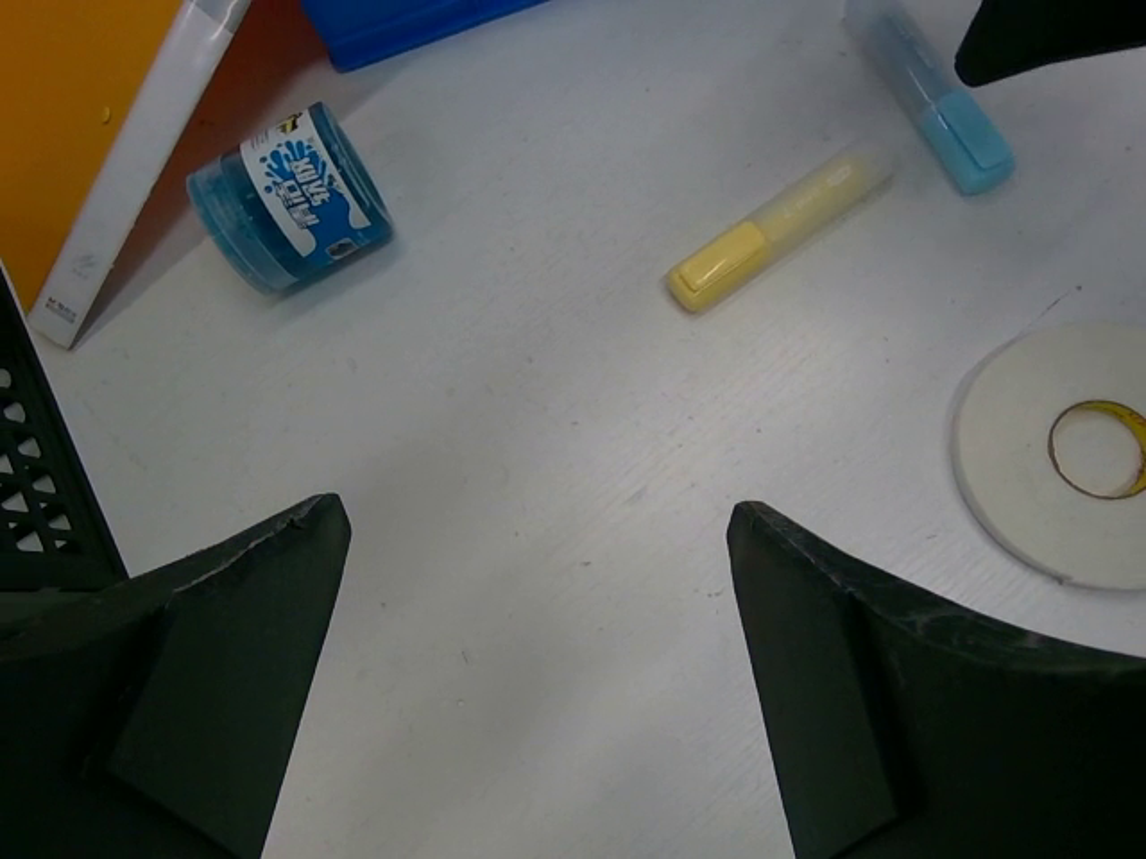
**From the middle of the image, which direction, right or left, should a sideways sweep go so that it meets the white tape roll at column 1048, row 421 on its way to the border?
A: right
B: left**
A

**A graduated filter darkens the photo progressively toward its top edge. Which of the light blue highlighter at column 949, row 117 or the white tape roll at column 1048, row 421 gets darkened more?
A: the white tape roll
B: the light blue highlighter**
B

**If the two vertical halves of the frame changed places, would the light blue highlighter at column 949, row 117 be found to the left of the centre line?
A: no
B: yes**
B

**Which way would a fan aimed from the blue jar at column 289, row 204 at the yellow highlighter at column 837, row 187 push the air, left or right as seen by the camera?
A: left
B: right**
B

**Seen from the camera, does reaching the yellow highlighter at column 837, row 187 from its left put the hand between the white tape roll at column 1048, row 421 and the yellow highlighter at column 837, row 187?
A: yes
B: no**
B

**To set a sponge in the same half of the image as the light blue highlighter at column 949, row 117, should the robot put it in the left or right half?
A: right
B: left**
A

